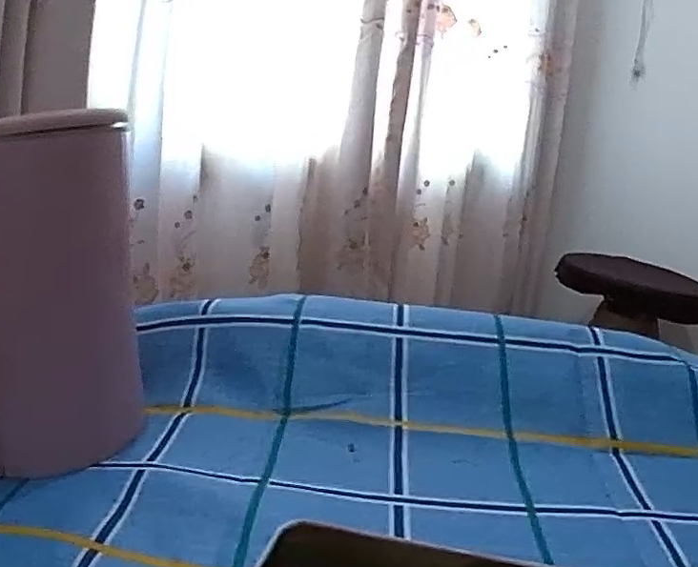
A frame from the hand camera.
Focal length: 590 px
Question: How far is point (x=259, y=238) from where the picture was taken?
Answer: It's about 127.2 centimetres away.

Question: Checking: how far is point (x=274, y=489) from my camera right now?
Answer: 31.5 centimetres or so.

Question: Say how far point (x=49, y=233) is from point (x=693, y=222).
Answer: Roughly 250.7 centimetres.

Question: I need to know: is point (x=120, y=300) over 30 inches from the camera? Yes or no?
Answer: no

